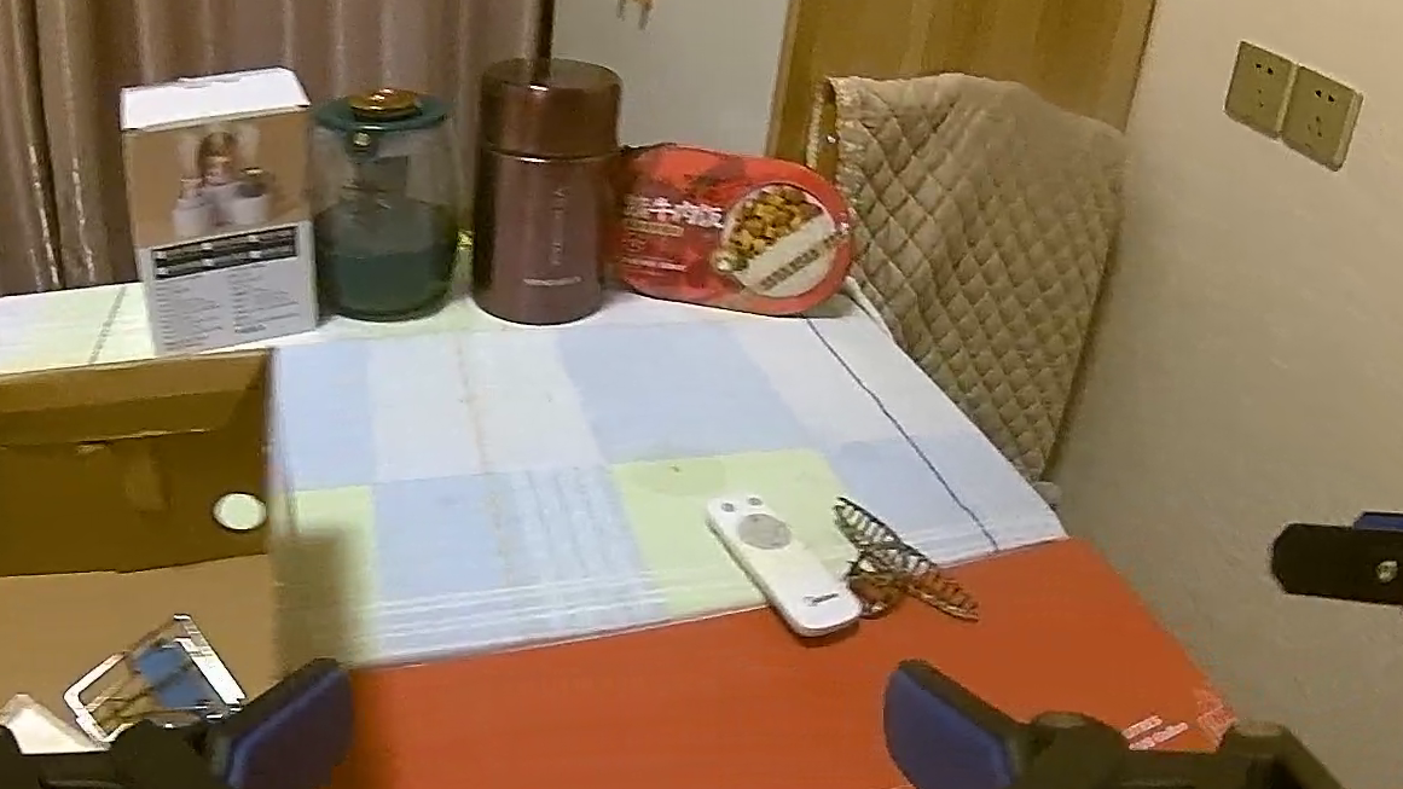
- Does moving the brown flask leftward, as the camera sees it, eat into the gap between it and the white remote control?
- No
- Which way could the white remote control slide in the image and risk hitting the brown flask, right or left?
- Left
